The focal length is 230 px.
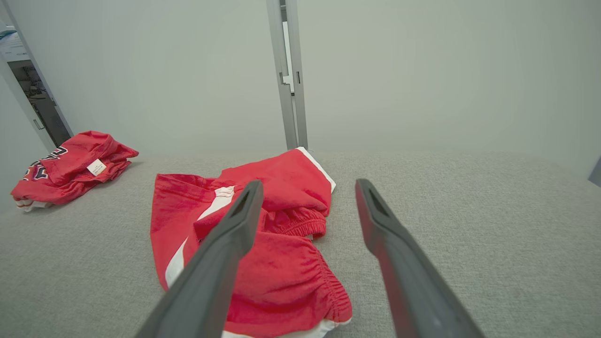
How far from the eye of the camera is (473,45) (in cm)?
59.5

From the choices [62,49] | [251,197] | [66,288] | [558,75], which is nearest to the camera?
[251,197]

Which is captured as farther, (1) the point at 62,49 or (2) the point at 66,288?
(1) the point at 62,49

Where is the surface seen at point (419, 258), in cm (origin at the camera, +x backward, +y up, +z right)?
(-6.8, -2.7, 3.5)

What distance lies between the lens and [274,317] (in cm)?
17.8

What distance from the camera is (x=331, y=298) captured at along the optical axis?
0.549 feet

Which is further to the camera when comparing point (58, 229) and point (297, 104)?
point (297, 104)

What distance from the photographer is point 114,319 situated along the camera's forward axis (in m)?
0.21

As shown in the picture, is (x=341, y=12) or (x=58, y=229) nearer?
(x=58, y=229)

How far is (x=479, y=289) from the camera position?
202mm

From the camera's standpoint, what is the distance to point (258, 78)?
28.80 inches

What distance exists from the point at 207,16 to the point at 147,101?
0.38 meters

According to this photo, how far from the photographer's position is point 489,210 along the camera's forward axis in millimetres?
287

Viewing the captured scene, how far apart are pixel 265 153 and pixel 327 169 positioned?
162mm

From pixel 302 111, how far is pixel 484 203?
1.856 feet

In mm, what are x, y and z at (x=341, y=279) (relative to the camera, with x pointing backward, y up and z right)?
(-223, -107, 40)

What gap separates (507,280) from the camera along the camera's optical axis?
20.5cm

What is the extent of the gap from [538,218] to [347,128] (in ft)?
1.78

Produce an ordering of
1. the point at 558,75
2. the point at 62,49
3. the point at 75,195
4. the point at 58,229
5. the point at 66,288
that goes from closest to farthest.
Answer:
the point at 66,288, the point at 58,229, the point at 75,195, the point at 558,75, the point at 62,49

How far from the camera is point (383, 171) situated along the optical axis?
38.8cm

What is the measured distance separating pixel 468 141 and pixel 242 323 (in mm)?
795

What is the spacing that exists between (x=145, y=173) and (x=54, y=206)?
0.509 feet

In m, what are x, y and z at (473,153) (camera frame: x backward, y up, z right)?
(-0.432, 0.029, 0.326)
